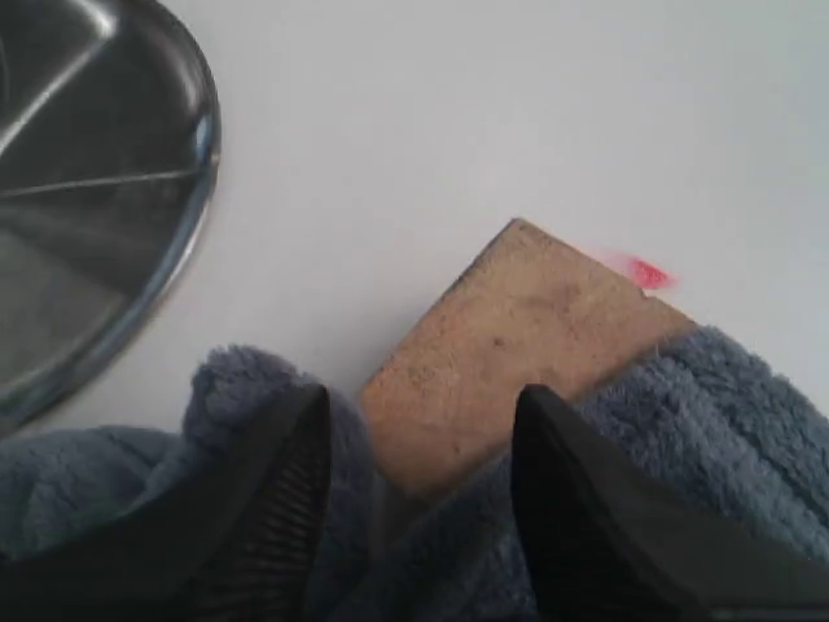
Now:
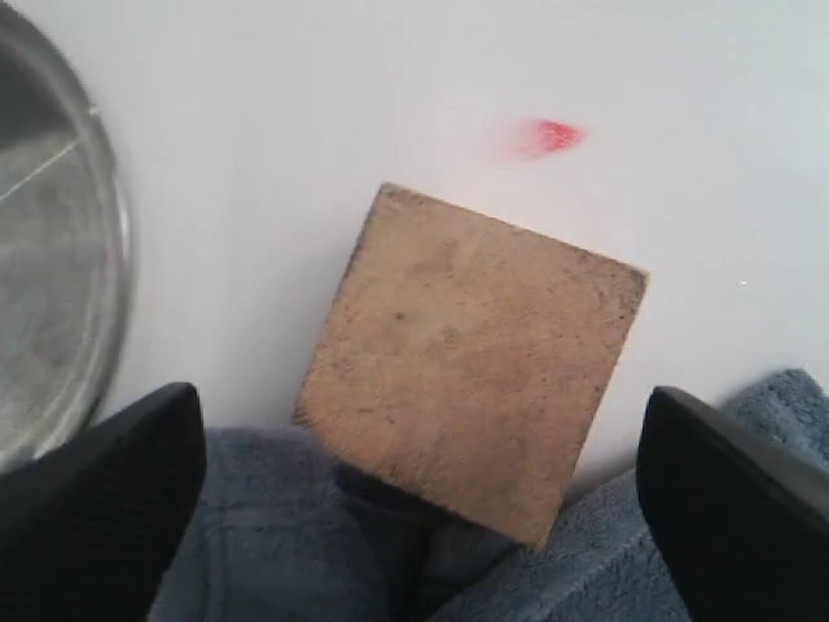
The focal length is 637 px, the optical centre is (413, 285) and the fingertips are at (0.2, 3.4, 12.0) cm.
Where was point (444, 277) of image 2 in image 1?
[557, 318]
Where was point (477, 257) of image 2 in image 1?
[597, 308]
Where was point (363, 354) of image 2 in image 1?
[446, 369]
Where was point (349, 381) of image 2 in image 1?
[421, 392]
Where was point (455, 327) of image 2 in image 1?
[556, 370]
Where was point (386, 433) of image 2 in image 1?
[446, 459]
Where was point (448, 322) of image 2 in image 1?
[550, 363]
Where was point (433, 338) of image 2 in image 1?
[529, 374]
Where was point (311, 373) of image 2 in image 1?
[383, 372]
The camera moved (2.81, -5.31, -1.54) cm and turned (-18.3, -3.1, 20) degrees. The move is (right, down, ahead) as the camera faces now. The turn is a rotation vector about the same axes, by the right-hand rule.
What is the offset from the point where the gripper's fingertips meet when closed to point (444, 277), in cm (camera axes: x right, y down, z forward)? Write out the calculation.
Same point in image 1: (557, 318)
Lens distortion: small
Corrected for the turn = (557, 318) rotated by (18.3, 3.1, -20) degrees = (567, 51)
Disparity in y = 51 − 277 = -226 px
Pixels from centre = 51 − 285 = -234 px
Depth = (focal length × move down − pixels from centre × move ahead) / disparity = (637 × (-5.31) − (-234) × (-1.54)) / (-226) = (-3382.47 − 360.36) / (-226) = -3742.83 / (-226) = 16.6 cm
Right of the camera = (x − centre x) × depth / focal length = (444 − 413) × 16.6 / 637 = 0.8 cm
Down from the camera = (y − centre y) × depth / focal length = (277 − 285) × 16.6 / 637 = -0.2 cm
From the fingertips = (right, down, depth) − fingertips = (0.8, -0.2, 16.6) − (0.2, 3.4, 12.0) = (0.6, -3.6, 4.6) cm
Is that point where the fingertips would close? no
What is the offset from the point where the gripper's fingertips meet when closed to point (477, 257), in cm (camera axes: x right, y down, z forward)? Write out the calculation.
Same point in image 1: (597, 308)
Lens distortion: small
Corrected for the turn = (597, 308) rotated by (18.3, 3.1, -20) degrees = (606, 25)
Disparity in y = 25 − 257 = -232 px
Pixels from centre = 25 − 285 = -260 px
Depth = (focal length × move down − pixels from centre × move ahead) / disparity = (637 × (-5.31) − (-260) × (-1.54)) / (-232) = (-3382.47 − 400.4) / (-232) = -3782.87 / (-232) = 16.3 cm
Right of the camera = (x − centre x) × depth / focal length = (477 − 413) × 16.3 / 637 = 1.6 cm
Down from the camera = (y − centre y) × depth / focal length = (257 − 285) × 16.3 / 637 = -0.7 cm
From the fingertips = (right, down, depth) − fingertips = (1.6, -0.7, 16.3) − (0.2, 3.4, 12.0) = (1.4, -4.1, 4.3) cm
Is that point where the fingertips would close? no
